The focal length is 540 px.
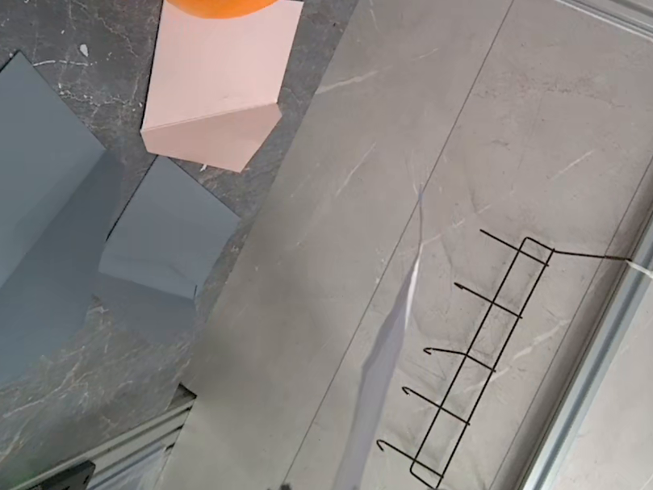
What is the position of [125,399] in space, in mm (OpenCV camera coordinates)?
(-228, 165, 645)

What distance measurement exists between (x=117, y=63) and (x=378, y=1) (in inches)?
20.17

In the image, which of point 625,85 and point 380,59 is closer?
point 625,85

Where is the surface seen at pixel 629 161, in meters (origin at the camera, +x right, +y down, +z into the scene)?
(0.405, -0.106, 0.693)

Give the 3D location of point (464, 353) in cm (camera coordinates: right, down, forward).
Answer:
(19.4, 13.8, 74.3)

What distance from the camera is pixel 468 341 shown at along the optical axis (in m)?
0.745

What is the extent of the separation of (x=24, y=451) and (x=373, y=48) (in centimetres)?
63.2

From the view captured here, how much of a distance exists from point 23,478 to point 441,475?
499mm

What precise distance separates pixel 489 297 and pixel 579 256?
129mm

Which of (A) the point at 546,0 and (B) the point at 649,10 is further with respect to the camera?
(A) the point at 546,0

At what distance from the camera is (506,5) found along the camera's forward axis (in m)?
0.743

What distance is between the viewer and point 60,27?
0.338m

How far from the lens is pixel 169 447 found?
0.843 meters

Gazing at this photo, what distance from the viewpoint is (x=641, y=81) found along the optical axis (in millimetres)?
692

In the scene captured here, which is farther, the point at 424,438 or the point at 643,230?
the point at 424,438

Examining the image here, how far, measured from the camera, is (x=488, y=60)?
0.749 metres

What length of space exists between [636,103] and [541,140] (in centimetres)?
12.8

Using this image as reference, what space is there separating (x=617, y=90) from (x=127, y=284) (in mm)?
647

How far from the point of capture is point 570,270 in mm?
710

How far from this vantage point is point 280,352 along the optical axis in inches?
32.41

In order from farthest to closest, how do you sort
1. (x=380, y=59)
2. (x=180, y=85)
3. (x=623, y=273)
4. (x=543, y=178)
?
(x=380, y=59)
(x=543, y=178)
(x=623, y=273)
(x=180, y=85)

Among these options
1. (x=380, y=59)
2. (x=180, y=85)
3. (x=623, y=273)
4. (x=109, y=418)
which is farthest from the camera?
(x=380, y=59)

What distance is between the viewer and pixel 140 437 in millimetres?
734
